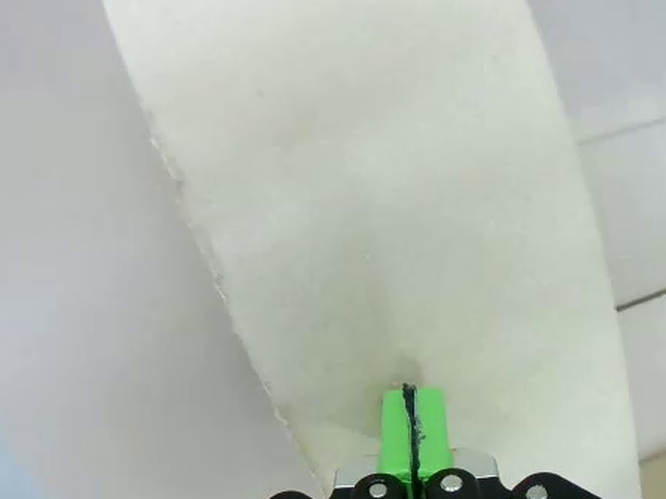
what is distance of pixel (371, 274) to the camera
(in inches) 6.2 in
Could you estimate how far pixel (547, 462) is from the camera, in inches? 6.8 in
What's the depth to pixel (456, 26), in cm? 14.3 cm
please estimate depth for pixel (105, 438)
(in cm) 38.2 cm
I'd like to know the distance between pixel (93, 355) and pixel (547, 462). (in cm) 31.2 cm
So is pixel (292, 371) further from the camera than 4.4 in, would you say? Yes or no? yes
